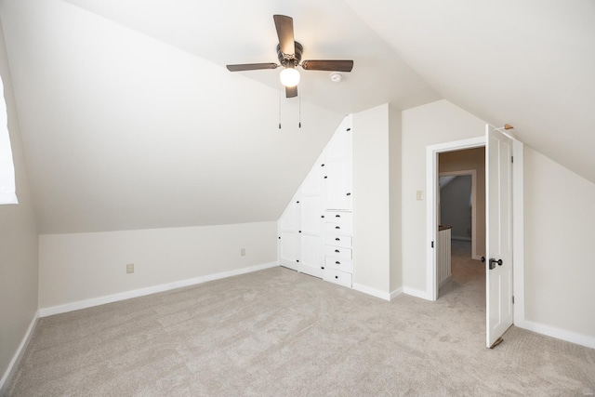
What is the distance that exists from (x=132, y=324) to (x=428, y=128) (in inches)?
163

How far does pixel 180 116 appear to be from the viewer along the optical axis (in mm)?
2480

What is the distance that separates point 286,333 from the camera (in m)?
2.37

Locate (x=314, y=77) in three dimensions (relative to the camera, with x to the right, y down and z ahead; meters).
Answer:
(0.18, -1.25, 2.50)

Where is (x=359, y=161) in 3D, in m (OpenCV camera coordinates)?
(0.88, -0.53, 3.45)

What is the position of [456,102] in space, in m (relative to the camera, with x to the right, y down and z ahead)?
(1.75, -1.06, 2.68)

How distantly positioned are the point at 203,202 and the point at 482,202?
5555mm

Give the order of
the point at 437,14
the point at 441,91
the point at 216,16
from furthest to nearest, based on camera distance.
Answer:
1. the point at 441,91
2. the point at 216,16
3. the point at 437,14

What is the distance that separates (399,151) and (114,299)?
4.29m

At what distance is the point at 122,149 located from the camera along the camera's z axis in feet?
8.14

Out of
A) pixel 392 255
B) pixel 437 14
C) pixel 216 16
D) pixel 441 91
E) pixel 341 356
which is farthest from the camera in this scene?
pixel 392 255

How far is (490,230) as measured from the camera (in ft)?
6.81

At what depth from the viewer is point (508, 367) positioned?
1841mm

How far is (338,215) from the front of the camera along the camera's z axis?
12.3 ft

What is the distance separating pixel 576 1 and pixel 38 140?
11.0 ft

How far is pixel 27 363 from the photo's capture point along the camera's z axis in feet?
6.32

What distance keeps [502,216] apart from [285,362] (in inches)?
92.2

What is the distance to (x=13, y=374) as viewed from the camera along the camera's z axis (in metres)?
1.80

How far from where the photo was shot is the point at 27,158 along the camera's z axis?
2211mm

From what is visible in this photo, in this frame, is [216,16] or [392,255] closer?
[216,16]

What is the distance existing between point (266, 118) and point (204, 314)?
95.3 inches

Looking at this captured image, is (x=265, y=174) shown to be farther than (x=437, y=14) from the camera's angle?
Yes

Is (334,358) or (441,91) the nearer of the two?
(334,358)
